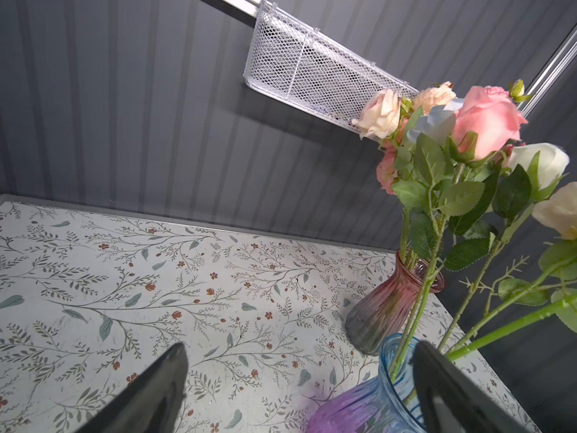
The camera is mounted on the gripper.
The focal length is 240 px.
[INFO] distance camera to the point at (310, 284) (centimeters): 61.6
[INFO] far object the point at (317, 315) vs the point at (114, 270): point at (317, 315)
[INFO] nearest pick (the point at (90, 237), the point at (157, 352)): point at (157, 352)
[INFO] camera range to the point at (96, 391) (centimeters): 32.6
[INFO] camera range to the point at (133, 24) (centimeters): 42.4
